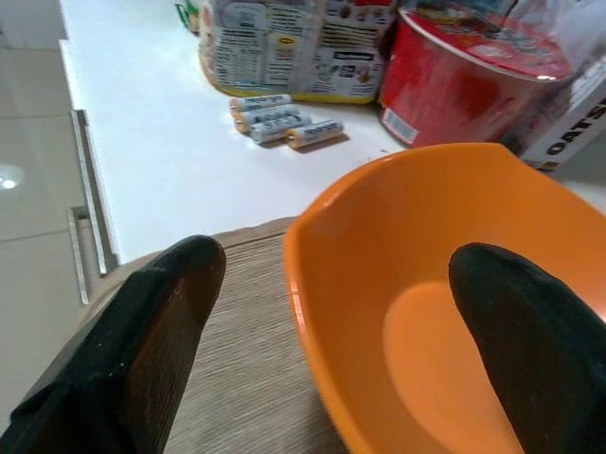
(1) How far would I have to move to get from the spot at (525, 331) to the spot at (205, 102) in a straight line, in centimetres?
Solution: Roughly 27.4cm in a straight line.
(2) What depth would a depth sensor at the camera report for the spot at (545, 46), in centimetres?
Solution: The spot at (545, 46) sits about 28.5cm away.
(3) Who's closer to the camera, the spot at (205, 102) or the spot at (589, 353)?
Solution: Should be the spot at (589, 353).
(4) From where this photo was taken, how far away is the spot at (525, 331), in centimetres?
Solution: It's about 7.2cm away.
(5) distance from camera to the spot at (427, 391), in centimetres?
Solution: Looks like 17.5cm.
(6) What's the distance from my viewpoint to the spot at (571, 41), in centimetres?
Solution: The depth is 27.0cm.
